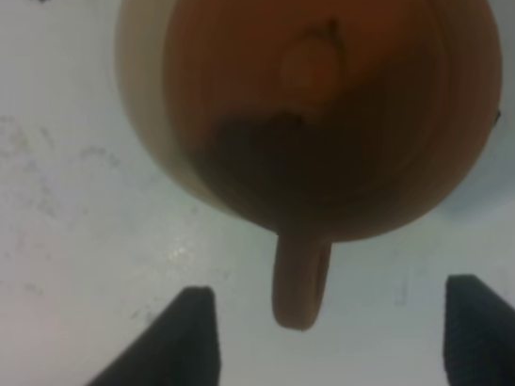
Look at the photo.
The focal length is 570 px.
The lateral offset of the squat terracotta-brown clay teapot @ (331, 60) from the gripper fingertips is 4 mm right.
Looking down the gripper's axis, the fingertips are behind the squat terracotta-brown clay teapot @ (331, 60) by 23 mm.
